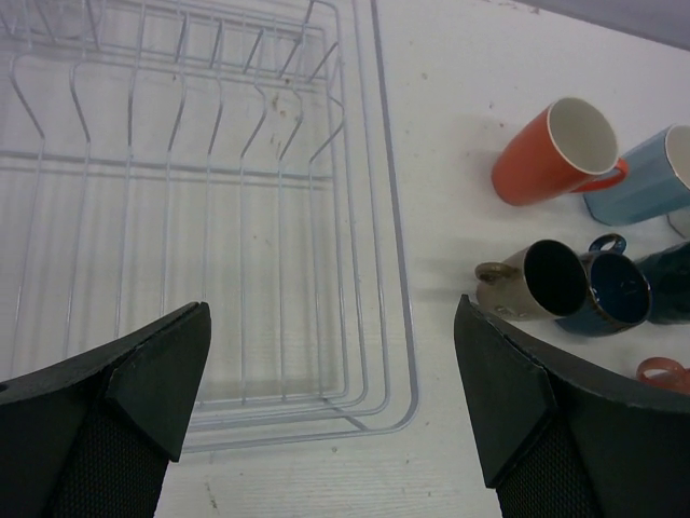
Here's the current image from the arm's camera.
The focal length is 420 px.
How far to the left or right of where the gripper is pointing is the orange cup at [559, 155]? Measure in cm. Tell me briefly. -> 19.5 centimeters right.
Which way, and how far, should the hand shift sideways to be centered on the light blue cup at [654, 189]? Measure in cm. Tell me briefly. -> Roughly 31.6 centimeters right.
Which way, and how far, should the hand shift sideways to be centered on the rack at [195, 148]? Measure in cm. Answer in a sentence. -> My estimate is 13.1 centimeters left.
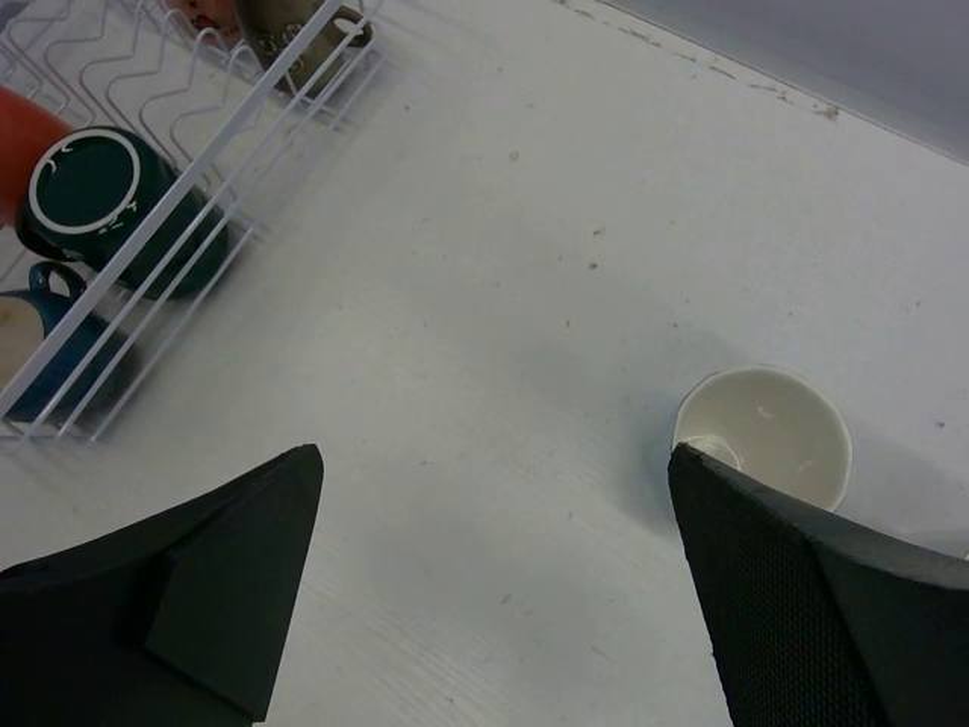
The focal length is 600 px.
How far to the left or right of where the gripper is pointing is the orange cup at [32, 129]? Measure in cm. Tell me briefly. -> 28.3 centimeters left.
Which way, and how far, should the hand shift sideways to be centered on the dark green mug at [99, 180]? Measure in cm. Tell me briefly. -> Roughly 23.4 centimeters left.
